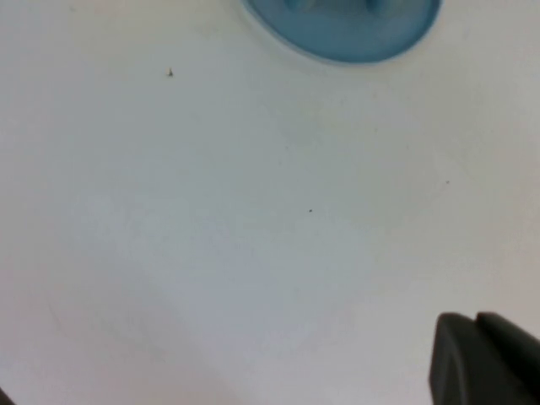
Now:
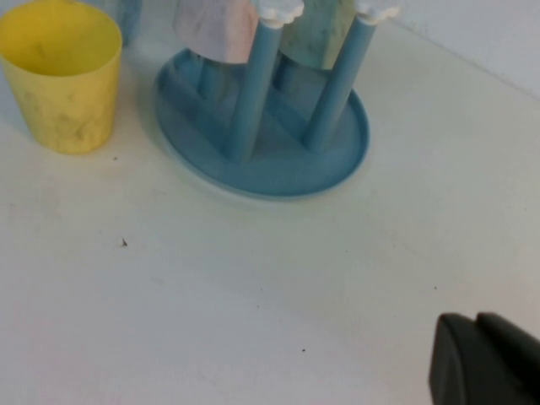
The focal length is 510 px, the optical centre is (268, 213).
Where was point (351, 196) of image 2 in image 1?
[401, 72]
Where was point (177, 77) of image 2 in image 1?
out of view
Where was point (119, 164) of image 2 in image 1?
out of view
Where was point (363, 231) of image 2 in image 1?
[402, 111]
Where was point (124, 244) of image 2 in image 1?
[170, 74]
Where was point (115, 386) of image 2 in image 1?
[144, 203]
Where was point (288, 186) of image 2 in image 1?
[341, 48]
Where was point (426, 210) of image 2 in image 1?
[472, 103]
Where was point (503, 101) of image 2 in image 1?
out of view
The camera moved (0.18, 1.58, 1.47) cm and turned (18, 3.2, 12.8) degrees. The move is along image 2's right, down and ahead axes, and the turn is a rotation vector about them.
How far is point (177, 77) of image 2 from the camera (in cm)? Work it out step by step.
In image 1: out of view, so can't triangulate
Estimated depth ≈ 45.9 cm
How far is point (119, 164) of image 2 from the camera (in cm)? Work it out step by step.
In image 1: out of view, so can't triangulate
Estimated depth ≈ 39.3 cm
